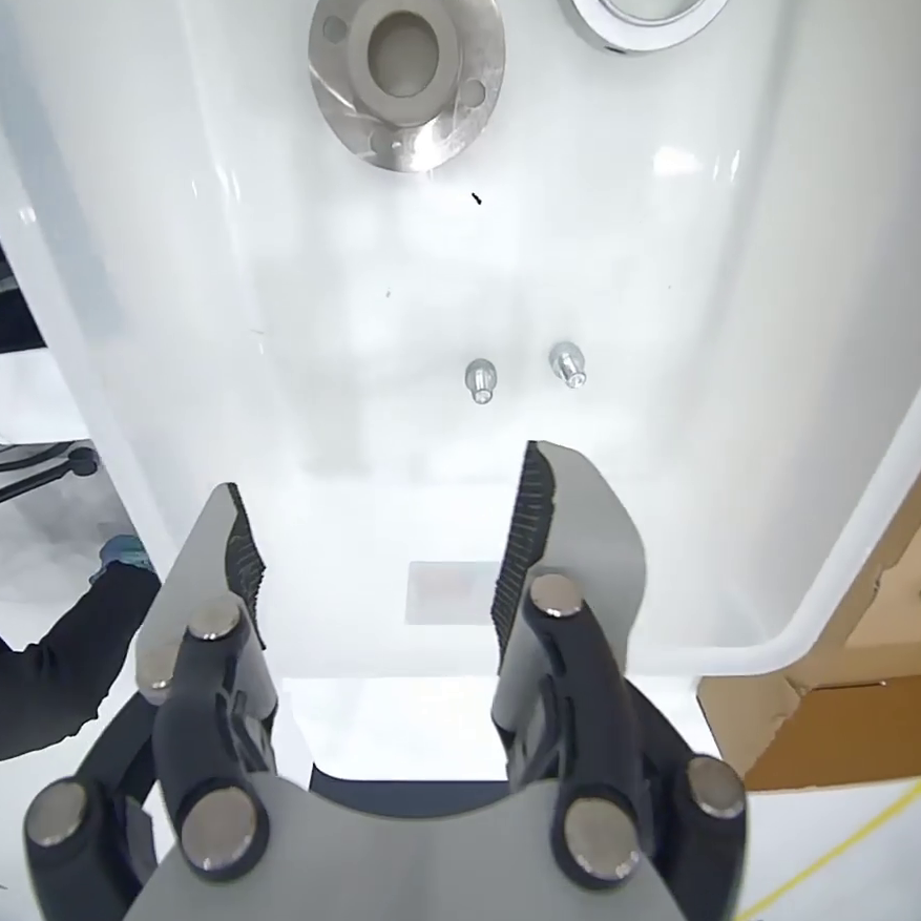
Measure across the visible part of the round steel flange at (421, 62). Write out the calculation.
True size ~ 5.6 cm
Edges: (309, 62), (504, 62)
Size in pixels = 504 - 309 = 195 px
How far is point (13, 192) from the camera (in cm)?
10.0
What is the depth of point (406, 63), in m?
0.131
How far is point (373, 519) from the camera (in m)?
0.253
